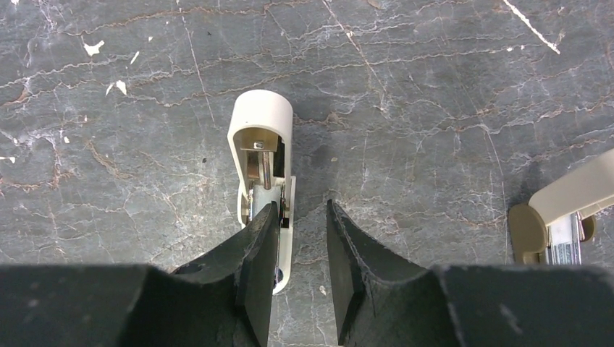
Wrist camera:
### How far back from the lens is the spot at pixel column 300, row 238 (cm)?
17.5 cm

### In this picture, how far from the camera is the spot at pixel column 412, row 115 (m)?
0.172 m

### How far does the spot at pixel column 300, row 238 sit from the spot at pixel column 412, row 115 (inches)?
3.6 in

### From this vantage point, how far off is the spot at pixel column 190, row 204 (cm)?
17.3 cm

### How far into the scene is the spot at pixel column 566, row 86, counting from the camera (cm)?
17.3 cm

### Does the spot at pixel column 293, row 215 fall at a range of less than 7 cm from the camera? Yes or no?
no

